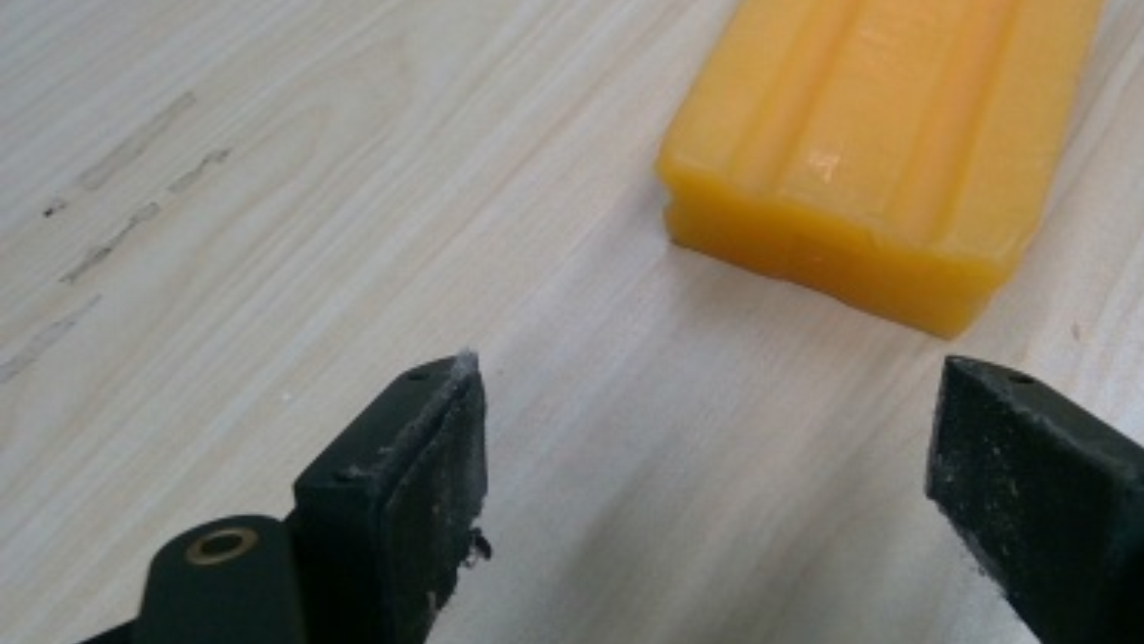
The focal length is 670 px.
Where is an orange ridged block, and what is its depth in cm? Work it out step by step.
Position in the image: (860, 154)
Edge pixels: (707, 65), (1050, 170)
Span in pixels = sqrt((1050 - 707)^2 + (170 - 65)^2) = 359 px
True span ≈ 6.7 cm
Depth = focal length * true span / span in pixels = 670 * 6.7 / 359 = 12.5 cm
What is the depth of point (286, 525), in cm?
6.6
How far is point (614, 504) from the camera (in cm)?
13.4
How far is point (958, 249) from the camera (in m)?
0.115
